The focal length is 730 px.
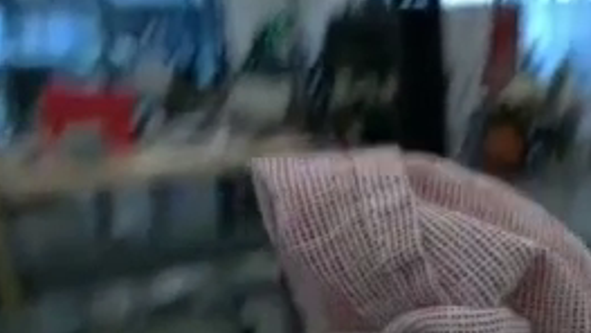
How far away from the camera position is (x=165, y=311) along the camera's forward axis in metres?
2.692

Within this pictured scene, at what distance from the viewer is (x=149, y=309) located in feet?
8.740

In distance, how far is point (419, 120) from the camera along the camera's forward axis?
1.751 metres

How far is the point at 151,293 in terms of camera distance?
105.02 inches

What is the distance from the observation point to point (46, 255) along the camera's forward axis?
2.558 m

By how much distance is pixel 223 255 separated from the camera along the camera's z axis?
2.720 m

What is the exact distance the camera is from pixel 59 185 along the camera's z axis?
2358mm

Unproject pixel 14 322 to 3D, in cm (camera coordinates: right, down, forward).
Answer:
(-43.0, 24.5, 116.8)

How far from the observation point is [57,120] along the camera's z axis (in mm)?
2531

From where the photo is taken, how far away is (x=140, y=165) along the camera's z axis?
8.302ft
